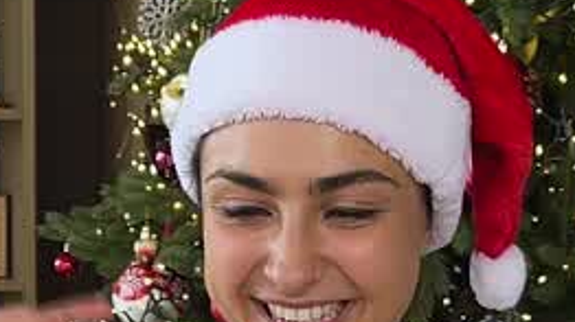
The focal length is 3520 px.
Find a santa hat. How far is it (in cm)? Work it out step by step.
Location: (376, 90)
Edge pixels: (240, 1), (525, 182)
Apparent size = √((525 - 240)² + (182 - 1)²) = 338 px
Physical size ≈ 19.4 cm
Depth = focal length × physical size / apparent size = 3520 × 19.4 / 338 = 202.0 cm
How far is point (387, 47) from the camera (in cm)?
198.6
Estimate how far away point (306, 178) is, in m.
1.938
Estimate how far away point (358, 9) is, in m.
1.997
